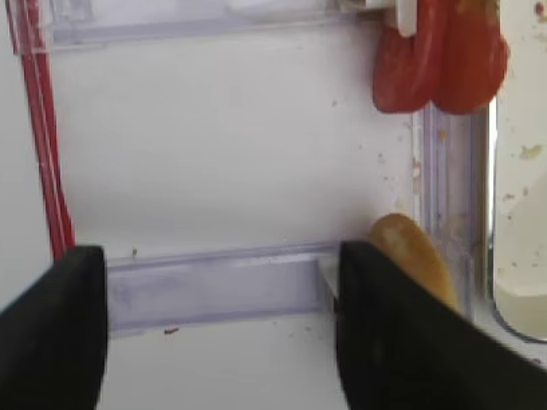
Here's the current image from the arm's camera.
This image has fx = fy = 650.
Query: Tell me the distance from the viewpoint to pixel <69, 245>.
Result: ~30 cm
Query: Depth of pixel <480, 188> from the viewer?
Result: ~30 cm
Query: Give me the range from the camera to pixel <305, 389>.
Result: ~33 cm
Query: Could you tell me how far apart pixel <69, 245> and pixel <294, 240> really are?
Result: ~10 cm
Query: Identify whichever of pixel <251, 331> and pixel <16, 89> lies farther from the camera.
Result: Pixel <251, 331>
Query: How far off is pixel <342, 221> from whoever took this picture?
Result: ~30 cm
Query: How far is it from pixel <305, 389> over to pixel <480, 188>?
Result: ~13 cm
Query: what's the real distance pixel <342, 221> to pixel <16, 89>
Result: ~15 cm
